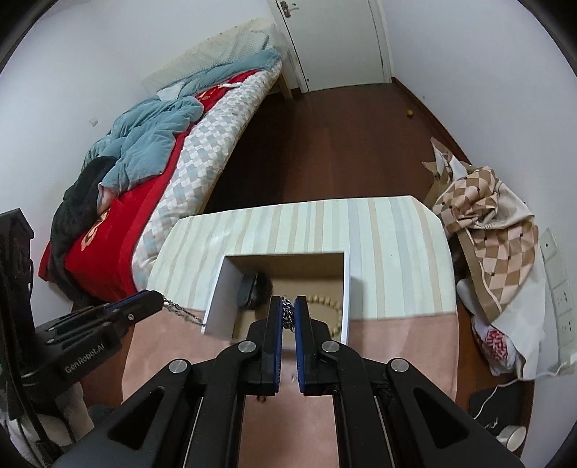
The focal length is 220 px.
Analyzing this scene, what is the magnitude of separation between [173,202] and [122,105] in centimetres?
231.4

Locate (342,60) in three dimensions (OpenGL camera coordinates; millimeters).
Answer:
(501, 1624, -1573)

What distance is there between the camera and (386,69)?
1.56 m

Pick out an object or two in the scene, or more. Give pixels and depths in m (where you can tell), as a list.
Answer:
- box (220, 289): 0.295 m
- silver link chain (287, 314)
- white door (333, 39)

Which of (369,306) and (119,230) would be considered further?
(119,230)

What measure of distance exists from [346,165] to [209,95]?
942 mm

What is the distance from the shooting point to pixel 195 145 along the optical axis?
2.302 feet

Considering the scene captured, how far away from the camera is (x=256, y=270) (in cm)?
33.6

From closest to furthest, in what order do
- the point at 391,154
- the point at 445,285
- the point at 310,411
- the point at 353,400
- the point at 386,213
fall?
the point at 353,400 < the point at 310,411 < the point at 445,285 < the point at 386,213 < the point at 391,154

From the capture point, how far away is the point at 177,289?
0.39 metres

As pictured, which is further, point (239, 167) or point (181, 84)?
point (181, 84)

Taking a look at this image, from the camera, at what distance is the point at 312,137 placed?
4.461ft

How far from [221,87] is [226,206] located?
2.451ft

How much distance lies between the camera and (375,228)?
13.55 inches

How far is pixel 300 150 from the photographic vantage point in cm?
130.1

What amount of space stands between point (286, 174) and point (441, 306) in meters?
1.07

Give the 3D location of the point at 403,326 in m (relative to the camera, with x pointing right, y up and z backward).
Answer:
(0.151, -0.120, -0.247)

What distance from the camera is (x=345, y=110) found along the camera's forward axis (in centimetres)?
148.4
